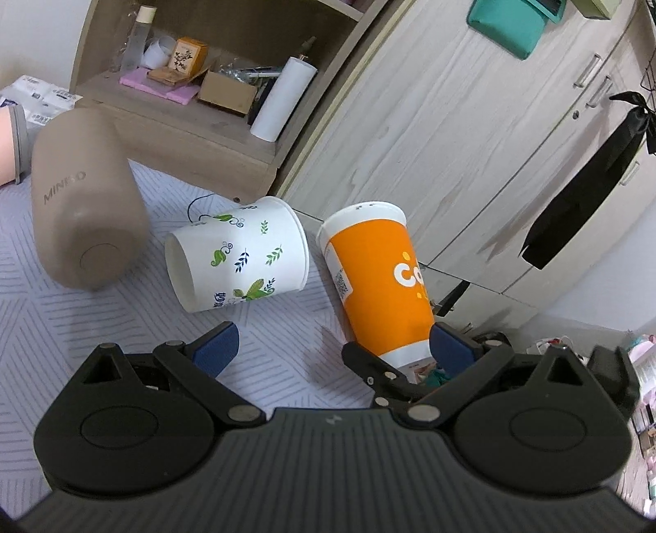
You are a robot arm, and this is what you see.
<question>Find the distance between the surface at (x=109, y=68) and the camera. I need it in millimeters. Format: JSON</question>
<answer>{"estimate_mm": 446}</answer>
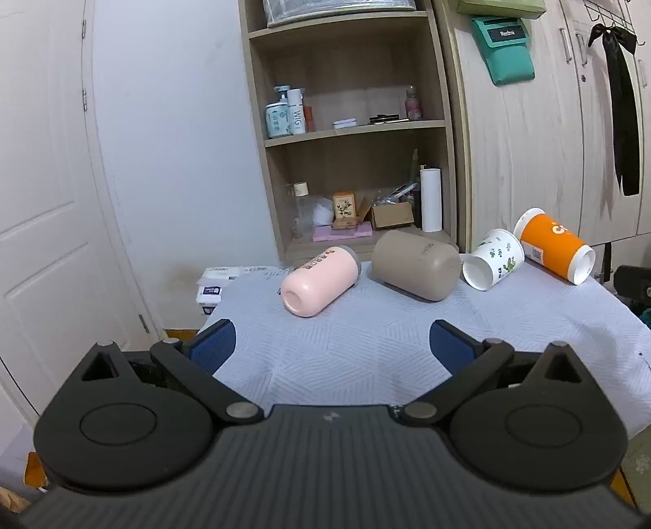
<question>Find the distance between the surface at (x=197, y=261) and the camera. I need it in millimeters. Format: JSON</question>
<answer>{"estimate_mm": 1267}</answer>
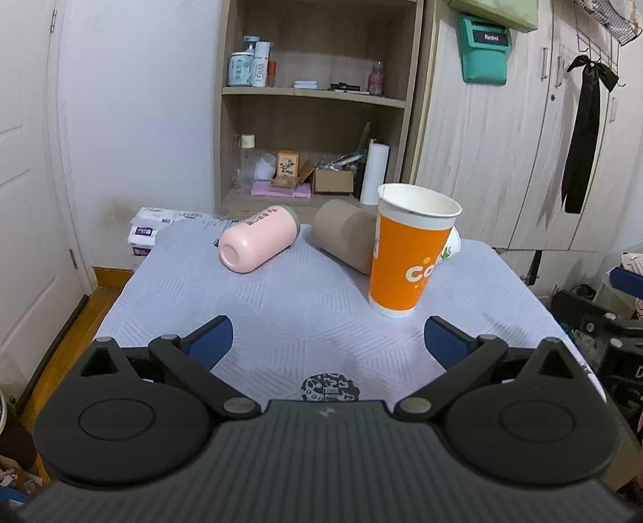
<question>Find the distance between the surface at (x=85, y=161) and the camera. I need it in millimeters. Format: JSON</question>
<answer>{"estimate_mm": 958}</answer>
